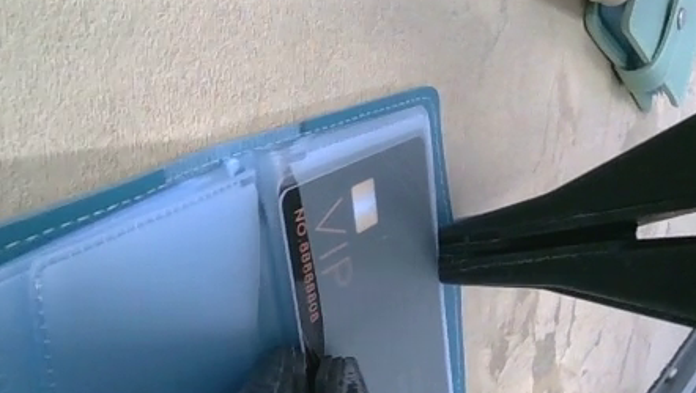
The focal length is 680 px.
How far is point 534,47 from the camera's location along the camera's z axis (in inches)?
10.09

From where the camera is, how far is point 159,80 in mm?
128

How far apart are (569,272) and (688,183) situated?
33mm

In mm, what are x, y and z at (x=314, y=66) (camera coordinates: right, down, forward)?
(-8, -30, 161)

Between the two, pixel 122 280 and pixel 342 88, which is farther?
pixel 342 88

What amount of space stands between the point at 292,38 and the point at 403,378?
8.9 centimetres

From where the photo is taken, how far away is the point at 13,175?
10.7 centimetres

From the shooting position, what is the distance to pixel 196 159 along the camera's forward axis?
133mm

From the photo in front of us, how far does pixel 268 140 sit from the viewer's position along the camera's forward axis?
0.145 meters

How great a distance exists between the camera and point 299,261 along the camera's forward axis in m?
0.138

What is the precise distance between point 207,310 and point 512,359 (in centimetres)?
16.8

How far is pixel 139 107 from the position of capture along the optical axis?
4.89 inches

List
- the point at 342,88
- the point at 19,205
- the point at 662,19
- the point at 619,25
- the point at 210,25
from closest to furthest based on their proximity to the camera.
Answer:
the point at 19,205
the point at 210,25
the point at 342,88
the point at 619,25
the point at 662,19

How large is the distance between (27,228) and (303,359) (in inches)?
2.24

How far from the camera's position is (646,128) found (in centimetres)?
37.7

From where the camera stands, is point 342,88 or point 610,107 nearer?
point 342,88

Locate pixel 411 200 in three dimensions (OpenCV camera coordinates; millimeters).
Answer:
(16, 1, 172)

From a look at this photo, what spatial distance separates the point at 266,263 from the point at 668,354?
417 millimetres

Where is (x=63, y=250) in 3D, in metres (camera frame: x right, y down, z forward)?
(-0.044, 0.008, 0.104)

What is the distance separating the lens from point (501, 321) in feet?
0.815

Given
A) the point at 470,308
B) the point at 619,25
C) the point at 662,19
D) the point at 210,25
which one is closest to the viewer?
the point at 210,25

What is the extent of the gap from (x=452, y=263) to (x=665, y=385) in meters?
0.369

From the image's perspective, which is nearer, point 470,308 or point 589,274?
point 589,274
